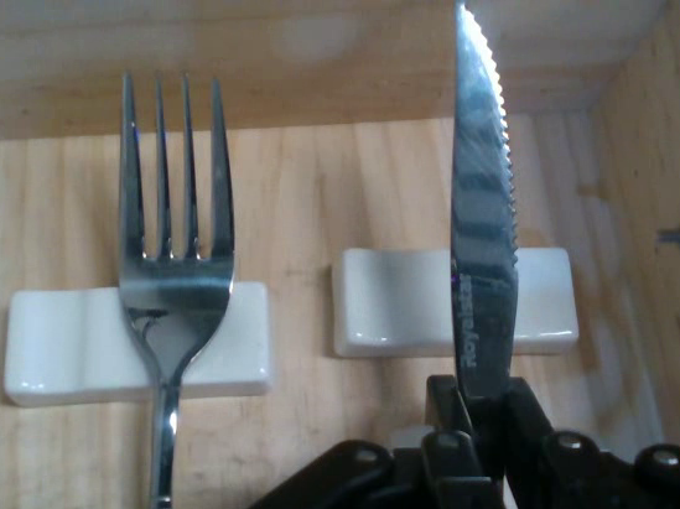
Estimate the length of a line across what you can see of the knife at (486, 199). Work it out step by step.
Actual size ≈ 1.4 cm
Endpoints: (451, 199), (513, 199)
Size in pixels = 513 − 451 = 62 px
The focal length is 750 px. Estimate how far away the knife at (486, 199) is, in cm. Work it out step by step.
Distance from the camera = focal length × actual size / size in pixels = 750 × 1.4 / 62 = 16.9 cm
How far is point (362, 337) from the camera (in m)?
0.23
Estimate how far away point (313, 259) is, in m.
0.25
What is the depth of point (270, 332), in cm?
22.6
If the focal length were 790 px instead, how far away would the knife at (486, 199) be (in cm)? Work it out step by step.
Distance from the camera = focal length × actual size / size in pixels = 790 × 1.4 / 62 = 17.8 cm
